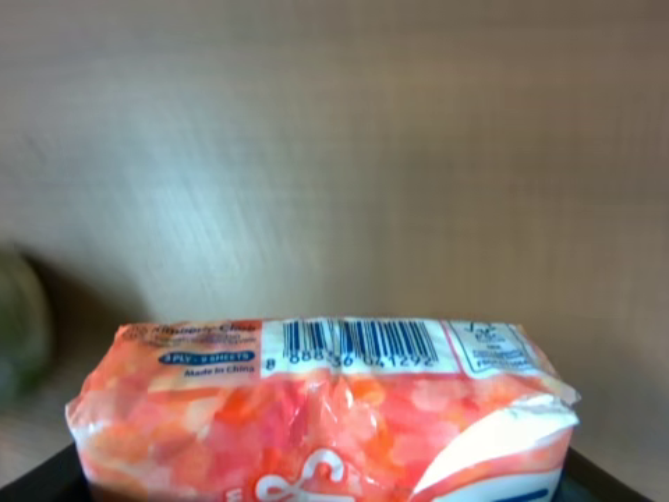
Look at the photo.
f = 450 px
sideways + vertical offset from gripper axis to the barcode at pixel [354, 343]
right 0.5 centimeters, then up 3.0 centimeters
From the wrist camera view, how far is the tissue pack at pixel [319, 420] from the fingertips?
3.7 centimeters
